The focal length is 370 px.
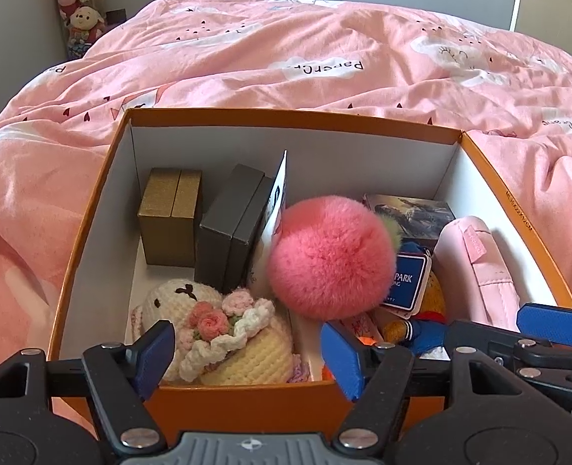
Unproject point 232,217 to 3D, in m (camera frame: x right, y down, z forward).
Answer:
(-0.035, -0.010, 0.247)

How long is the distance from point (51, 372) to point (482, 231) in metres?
0.270

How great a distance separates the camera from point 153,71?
540mm

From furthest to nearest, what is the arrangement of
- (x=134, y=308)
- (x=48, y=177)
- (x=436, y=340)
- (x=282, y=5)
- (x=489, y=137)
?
(x=282, y=5) > (x=489, y=137) > (x=48, y=177) > (x=134, y=308) > (x=436, y=340)

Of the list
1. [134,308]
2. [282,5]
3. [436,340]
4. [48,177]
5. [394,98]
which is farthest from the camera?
[282,5]

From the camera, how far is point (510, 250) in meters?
0.255

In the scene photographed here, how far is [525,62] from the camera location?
0.833 m

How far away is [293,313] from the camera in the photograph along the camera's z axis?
0.788 feet

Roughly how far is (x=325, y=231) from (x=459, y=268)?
114mm

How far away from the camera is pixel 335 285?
210mm

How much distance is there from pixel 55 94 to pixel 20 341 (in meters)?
0.497

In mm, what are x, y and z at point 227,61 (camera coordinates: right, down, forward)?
(-96, -296, 588)

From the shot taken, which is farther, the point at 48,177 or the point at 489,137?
the point at 489,137

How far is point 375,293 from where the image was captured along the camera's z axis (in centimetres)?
22.1

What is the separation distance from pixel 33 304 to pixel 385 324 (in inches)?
10.54

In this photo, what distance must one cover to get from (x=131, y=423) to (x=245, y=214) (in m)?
0.198

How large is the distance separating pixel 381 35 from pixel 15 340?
31.79 inches

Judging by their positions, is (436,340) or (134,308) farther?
(134,308)

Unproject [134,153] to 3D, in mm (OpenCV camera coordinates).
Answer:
(-124, -67, 286)

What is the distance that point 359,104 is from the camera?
50.8 cm

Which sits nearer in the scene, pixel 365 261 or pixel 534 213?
pixel 365 261

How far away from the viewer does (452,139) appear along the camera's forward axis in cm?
31.9

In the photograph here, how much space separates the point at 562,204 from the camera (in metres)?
0.343
